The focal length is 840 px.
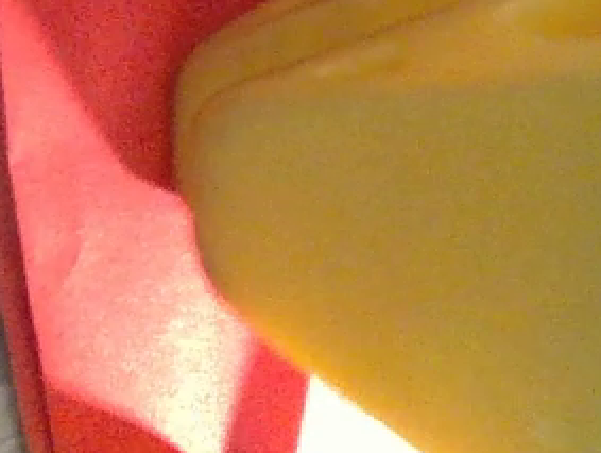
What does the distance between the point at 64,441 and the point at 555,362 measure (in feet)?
0.145

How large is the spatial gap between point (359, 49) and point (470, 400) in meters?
0.023

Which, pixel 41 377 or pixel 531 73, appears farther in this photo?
pixel 41 377

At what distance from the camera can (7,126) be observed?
61mm

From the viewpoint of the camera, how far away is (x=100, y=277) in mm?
71

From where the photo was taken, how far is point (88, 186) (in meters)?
0.067

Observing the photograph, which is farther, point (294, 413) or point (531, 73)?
point (294, 413)

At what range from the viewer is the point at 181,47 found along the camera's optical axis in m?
0.072

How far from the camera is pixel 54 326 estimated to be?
0.223 ft

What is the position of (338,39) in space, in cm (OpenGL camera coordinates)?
(0.3, 1.5, -6.7)

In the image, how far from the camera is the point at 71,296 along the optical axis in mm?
69

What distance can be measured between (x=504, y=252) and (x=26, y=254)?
3.7cm

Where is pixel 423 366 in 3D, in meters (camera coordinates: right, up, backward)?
(0.008, -0.009, -0.053)

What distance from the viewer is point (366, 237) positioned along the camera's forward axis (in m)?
0.052

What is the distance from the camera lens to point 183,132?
2.66 inches

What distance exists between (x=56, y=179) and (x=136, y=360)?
0.067 feet

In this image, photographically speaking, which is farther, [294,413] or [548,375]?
[294,413]

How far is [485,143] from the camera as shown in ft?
0.149

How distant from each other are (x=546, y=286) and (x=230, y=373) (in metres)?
0.048

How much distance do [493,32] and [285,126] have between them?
0.014 m

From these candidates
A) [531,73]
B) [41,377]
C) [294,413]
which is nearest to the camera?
[531,73]

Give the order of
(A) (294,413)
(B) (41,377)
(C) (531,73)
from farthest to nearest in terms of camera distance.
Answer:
(A) (294,413), (B) (41,377), (C) (531,73)

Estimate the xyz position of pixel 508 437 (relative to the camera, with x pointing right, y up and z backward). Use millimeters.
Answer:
(12, -12, -50)
